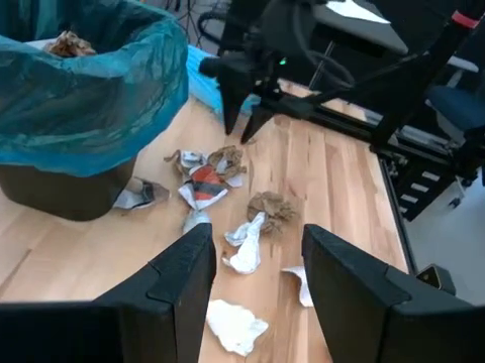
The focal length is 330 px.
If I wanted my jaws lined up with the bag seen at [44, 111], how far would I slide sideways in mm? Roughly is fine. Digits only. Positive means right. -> -167
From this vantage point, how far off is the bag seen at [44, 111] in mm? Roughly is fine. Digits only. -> 274
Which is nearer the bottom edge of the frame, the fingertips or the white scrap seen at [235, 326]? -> the white scrap seen at [235, 326]
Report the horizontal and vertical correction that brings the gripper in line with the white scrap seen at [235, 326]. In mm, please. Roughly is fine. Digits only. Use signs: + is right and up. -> (-5, -229)
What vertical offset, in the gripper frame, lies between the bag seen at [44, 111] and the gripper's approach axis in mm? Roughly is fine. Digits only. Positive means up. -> 21
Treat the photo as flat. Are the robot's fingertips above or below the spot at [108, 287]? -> above
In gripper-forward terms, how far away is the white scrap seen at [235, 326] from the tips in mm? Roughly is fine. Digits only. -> 205
